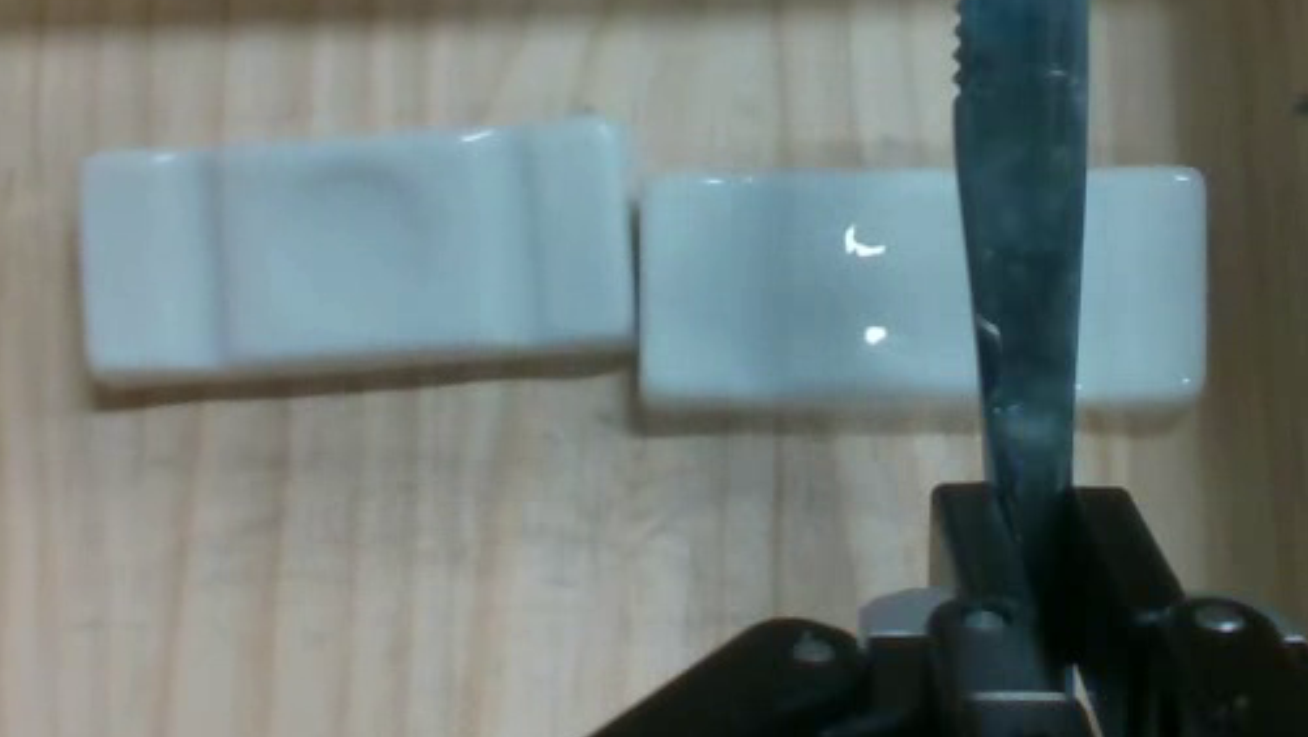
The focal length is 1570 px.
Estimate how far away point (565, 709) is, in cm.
30.4
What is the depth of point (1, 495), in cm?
31.9
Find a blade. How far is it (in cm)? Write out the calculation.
Pixel: (1019, 111)
Edges: (956, 125), (1084, 125)
Size in the image = 1084 - 956 = 128 px
Real size: about 1.4 cm
Depth = focal length * real size / size in the image = 1570 * 1.4 / 128 = 17.2 cm
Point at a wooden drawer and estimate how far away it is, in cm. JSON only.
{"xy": [259, 633], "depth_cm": 31.0}
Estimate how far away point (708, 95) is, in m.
0.330
